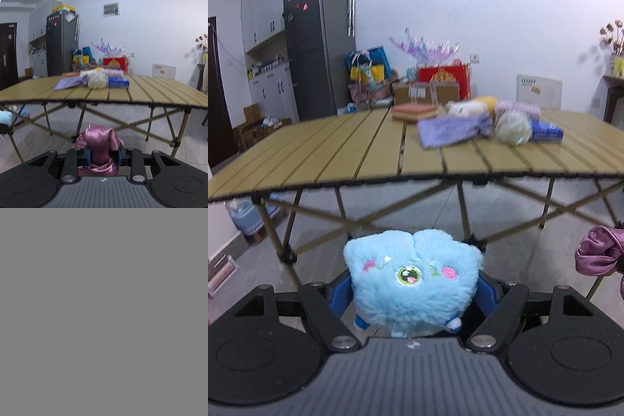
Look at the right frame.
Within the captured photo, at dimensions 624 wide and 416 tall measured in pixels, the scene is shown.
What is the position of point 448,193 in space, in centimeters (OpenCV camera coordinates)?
(17.0, -7.8, 121.9)

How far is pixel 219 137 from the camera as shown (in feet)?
7.472

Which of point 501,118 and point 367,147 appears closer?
point 501,118

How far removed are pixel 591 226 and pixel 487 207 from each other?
53.0 centimetres

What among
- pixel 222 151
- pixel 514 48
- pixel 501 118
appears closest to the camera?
pixel 501 118

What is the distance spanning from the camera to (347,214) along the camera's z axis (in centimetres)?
112.4

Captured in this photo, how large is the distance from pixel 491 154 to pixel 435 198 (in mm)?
851

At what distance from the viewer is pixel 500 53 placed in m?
1.721

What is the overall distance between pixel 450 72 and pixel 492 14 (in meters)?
0.810

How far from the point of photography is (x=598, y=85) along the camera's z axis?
1.477 m

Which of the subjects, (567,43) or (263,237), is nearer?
(263,237)

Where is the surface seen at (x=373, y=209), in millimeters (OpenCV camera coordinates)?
(-203, 8, 1143)

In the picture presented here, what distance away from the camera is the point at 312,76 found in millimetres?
1886

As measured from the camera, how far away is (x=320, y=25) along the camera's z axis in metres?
1.564

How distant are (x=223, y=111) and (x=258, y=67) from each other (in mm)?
763

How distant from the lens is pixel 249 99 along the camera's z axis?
2.586 meters

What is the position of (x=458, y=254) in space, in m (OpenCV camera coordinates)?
(0.025, 0.026, 0.133)

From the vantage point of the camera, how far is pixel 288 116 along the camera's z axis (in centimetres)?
254.9

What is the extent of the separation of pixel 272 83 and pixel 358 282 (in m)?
3.305

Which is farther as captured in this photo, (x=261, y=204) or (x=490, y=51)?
(x=490, y=51)

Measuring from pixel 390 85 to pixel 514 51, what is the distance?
3.958 feet

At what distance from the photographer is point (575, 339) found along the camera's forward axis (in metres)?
0.051

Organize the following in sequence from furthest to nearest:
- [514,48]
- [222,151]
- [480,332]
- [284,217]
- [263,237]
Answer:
[222,151], [514,48], [284,217], [263,237], [480,332]
